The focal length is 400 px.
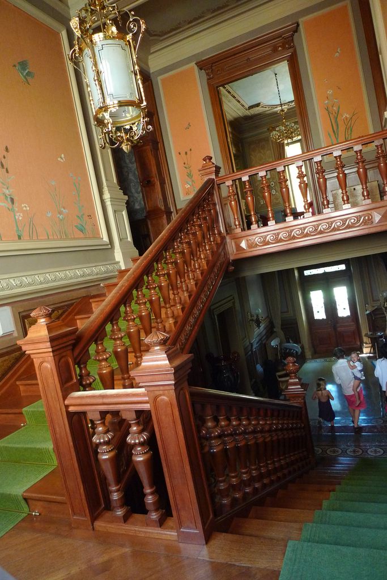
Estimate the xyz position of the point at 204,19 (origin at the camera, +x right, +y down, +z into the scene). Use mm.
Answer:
(176, -4212, 6301)

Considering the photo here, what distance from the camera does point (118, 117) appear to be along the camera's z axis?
3.27 meters

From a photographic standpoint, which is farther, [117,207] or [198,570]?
[117,207]

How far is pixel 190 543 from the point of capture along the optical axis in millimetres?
1587

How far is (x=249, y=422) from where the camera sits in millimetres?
2342

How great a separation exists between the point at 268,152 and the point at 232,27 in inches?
225

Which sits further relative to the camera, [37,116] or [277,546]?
[37,116]

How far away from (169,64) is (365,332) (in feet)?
26.1

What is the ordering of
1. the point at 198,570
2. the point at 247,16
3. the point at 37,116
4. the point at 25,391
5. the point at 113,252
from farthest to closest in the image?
the point at 247,16 → the point at 113,252 → the point at 37,116 → the point at 25,391 → the point at 198,570

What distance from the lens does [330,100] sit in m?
5.82

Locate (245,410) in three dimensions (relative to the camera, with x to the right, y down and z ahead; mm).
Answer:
(302, 701, 2346)

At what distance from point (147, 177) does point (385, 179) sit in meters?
3.97

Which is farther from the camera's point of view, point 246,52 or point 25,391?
point 246,52

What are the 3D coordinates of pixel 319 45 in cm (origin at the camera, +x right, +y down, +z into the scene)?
(181, -352, 583)

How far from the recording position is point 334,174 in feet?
19.1

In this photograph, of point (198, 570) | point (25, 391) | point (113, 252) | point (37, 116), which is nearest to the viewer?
point (198, 570)

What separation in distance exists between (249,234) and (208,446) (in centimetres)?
274

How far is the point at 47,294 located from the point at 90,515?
259 centimetres

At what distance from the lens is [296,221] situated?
404 centimetres

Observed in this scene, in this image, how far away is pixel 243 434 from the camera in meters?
2.25

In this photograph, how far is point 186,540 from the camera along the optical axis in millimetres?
1597

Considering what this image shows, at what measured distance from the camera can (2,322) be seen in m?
3.45

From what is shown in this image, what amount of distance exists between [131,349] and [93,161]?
295 centimetres
